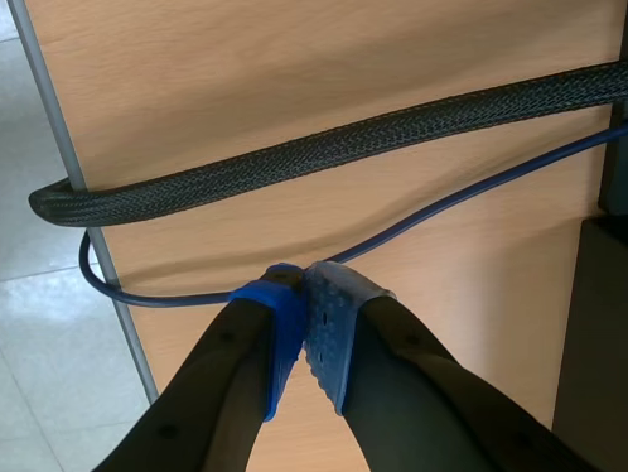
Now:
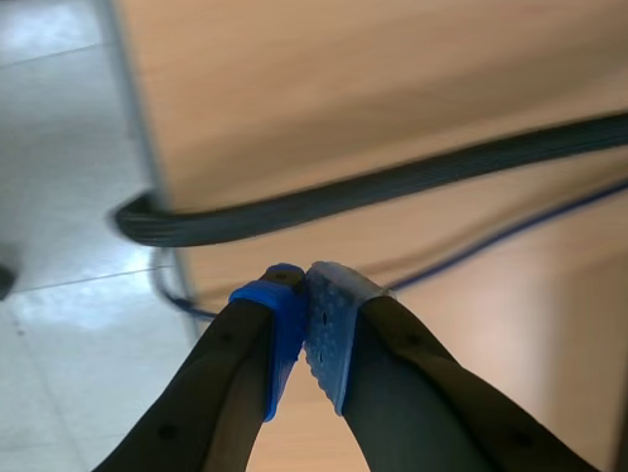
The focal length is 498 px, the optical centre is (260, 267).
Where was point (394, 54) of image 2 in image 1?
[307, 20]
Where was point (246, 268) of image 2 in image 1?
[167, 248]
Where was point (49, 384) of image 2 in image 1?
[19, 377]
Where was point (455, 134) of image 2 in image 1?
[376, 105]
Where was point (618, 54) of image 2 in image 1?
[536, 21]
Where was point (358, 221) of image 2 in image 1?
[281, 197]
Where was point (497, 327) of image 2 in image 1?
[430, 306]
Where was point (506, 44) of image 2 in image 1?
[422, 10]
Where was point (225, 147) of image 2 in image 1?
[137, 120]
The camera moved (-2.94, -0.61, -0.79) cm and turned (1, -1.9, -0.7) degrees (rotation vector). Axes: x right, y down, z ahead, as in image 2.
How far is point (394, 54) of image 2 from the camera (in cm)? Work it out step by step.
Match in image 1: (307, 20)
Lens distortion: small
With the camera's turn undone = (307, 20) rotated by (-1, 1.9, 0.7) degrees = (326, 31)
Parallax in x = 326 − 394 = -68 px
Pixels from centre = 326 − 260 = 66 px
Depth = (focal length × move right − pixels from centre × move ahead) ÷ parallax = (498 × (-2.94) − 66 × (-0.79)) ÷ (-68) = (-1464.12 − (-52.14)) ÷ (-68) = -1411.98 ÷ (-68) = 20.8 cm
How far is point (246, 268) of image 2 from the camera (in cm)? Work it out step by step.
Match in image 1: (167, 248)
Lens distortion: small
With the camera's turn undone = (167, 248) rotated by (-1, 1.9, 0.7) degrees = (184, 256)
Parallax in x = 184 − 246 = -62 px
Pixels from centre = 184 − 260 = -76 px
Depth = (focal length × move right − pixels from centre × move ahead) ÷ parallax = (498 × (-2.94) − (-76) × (-0.79)) ÷ (-62) = (-1464.12 − 60.04) ÷ (-62) = -1524.16 ÷ (-62) = 24.6 cm
